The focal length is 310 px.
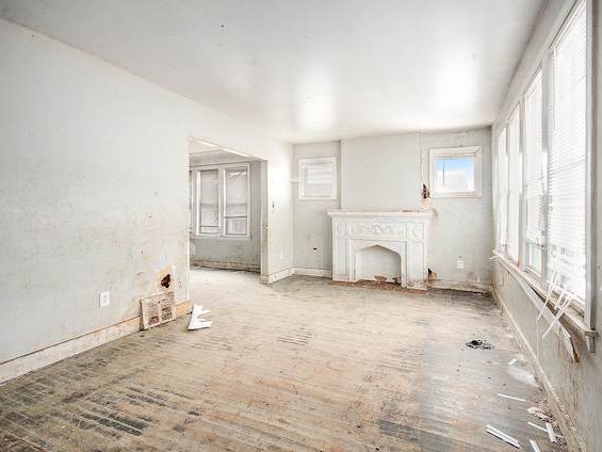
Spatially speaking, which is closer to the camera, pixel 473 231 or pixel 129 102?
pixel 129 102

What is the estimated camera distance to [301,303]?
4.39 metres

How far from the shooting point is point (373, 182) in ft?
18.6

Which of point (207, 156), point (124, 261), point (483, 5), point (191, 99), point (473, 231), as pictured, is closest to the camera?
point (483, 5)

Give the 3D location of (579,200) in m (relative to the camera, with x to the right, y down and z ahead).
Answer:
(1.46, -0.13, 1.56)

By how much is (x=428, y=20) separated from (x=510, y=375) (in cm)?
274

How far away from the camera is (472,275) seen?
16.7 ft

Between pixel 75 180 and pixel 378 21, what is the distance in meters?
2.83

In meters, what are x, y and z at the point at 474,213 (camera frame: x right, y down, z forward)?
(2.91, -0.20, 5.05)

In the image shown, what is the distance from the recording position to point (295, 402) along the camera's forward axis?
2.02 m

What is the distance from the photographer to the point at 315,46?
8.62ft

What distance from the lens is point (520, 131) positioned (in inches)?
112

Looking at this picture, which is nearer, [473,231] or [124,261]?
[124,261]

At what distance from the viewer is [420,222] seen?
513 cm

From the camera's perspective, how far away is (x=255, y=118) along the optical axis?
4681 mm

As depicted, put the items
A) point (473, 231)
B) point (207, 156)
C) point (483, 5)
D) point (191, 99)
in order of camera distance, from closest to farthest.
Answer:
point (483, 5) → point (191, 99) → point (473, 231) → point (207, 156)

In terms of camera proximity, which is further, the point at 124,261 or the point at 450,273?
the point at 450,273

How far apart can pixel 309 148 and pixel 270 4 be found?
4.22 m

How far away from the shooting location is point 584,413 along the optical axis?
1417 millimetres

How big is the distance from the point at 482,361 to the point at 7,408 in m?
3.42

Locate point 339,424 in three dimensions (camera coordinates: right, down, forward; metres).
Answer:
(0.23, 1.16, 1.79)

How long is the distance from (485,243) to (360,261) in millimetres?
2117

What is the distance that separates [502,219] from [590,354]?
10.3 feet
